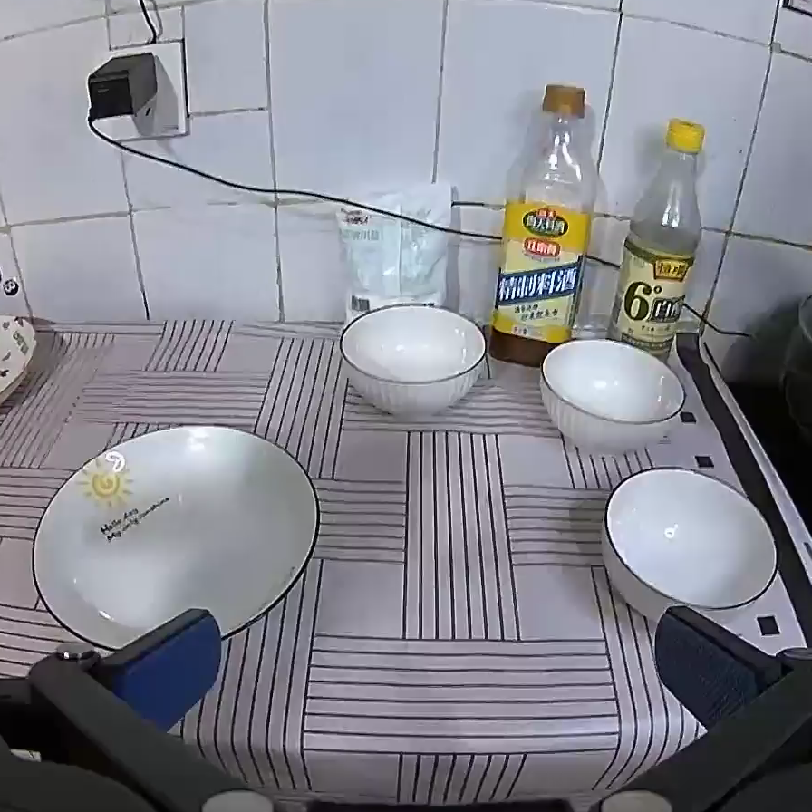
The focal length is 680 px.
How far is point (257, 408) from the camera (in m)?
0.55
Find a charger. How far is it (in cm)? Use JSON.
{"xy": [120, 85], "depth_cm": 43.4}
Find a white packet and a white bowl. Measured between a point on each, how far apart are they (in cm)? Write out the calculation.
White packet: pixel (392, 261), depth ≈ 58.1 cm
White bowl: pixel (412, 360), depth ≈ 58.1 cm
Offset in the image plane ≈ 9.2 cm
Depth offset = 58.1 − 58.1 = 0.0 cm
Distance = √(offset in the image plane² + depth offset²) = √(9.2² + 0.0²) = 9.2 cm
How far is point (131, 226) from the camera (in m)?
0.59
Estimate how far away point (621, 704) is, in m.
0.37
